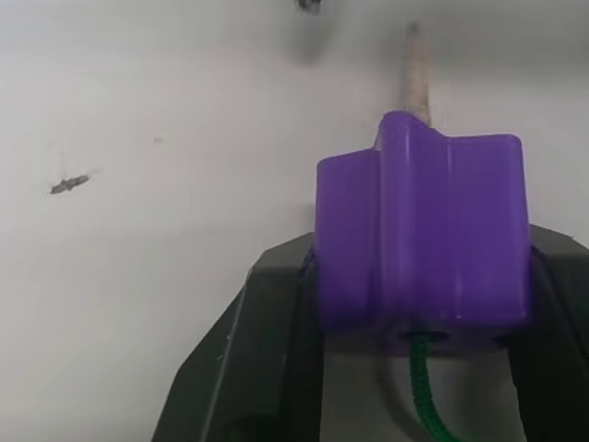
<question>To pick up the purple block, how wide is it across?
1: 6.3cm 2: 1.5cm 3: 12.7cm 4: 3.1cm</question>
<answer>4</answer>
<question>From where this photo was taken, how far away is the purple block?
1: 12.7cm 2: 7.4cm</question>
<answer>2</answer>
